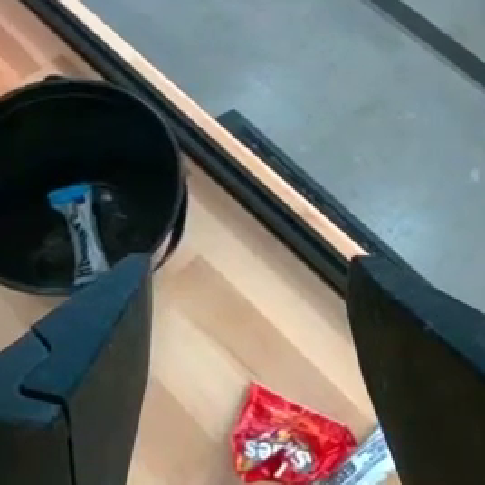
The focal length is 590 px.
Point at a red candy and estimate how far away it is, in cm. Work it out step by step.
Location: (292, 444)
Edges: (236, 425), (332, 471)
Size in the image = sqrt((332 - 236)**2 + (471 - 425)**2) = 106 px
Actual size ~ 6.9 cm
Distance = focal length * actual size / size in the image = 590 * 6.9 / 106 = 38.4 cm
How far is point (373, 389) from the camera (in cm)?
9.6
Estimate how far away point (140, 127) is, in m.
0.408
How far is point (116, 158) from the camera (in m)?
0.450
